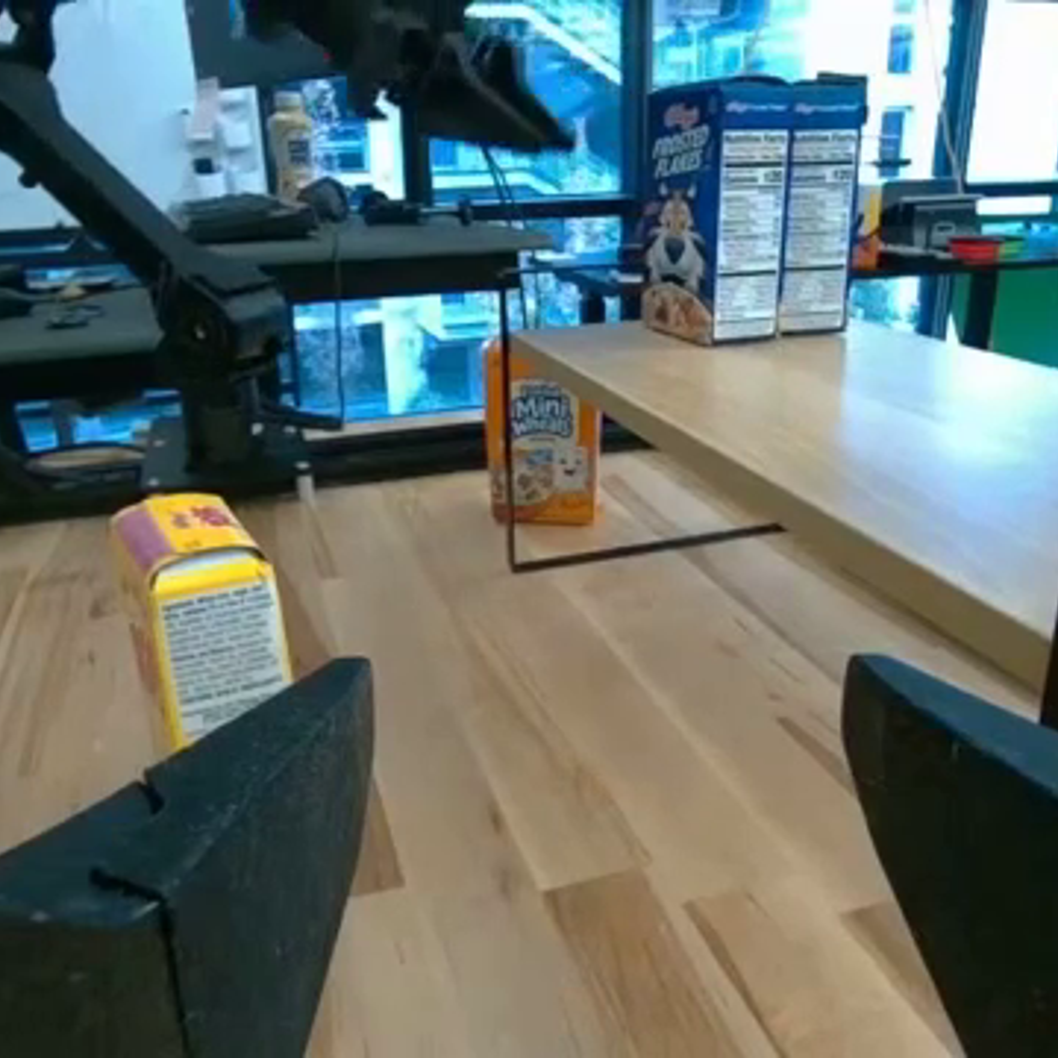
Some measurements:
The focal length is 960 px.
Which side of the blue cereal box at (718, 160) do I nudge, left or right, so it ends up farther from the middle of the image? left
Would you need to subtract from the blue cereal box at (718, 160)'s x-coordinate to reach the centre's x? yes
